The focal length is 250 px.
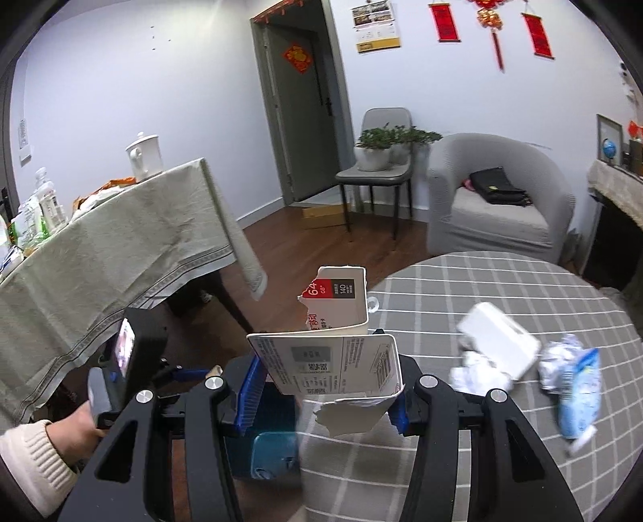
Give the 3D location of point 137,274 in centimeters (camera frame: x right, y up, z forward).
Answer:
(-42.0, -1.0, 45.0)

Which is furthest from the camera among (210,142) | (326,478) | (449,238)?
(210,142)

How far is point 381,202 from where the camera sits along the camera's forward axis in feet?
5.86

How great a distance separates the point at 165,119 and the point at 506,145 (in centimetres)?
220.8

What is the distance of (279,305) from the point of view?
1.14m

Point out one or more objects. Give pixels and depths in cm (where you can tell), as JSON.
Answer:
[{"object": "torn white packaging card", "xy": [330, 361], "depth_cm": 9.8}, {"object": "checked round table", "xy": [482, 289], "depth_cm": 27.9}, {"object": "bin", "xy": [273, 453], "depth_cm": 55.8}, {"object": "white box", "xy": [498, 341], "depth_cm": 15.7}, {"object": "blue wrapper", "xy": [578, 398]}]

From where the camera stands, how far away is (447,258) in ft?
1.15

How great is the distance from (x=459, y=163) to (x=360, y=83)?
91.4 cm

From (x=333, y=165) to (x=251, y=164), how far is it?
3.724 ft

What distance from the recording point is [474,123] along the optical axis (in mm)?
1079

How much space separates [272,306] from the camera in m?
1.14

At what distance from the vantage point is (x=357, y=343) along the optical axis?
3.56 inches

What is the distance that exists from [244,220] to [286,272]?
3.254ft

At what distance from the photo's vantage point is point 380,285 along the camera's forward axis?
324 mm

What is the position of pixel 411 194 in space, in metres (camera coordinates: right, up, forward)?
(0.604, 0.507, 1.515)

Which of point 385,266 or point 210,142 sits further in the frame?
point 210,142

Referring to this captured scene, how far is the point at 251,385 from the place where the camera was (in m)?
0.08

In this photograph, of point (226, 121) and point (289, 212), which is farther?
point (289, 212)
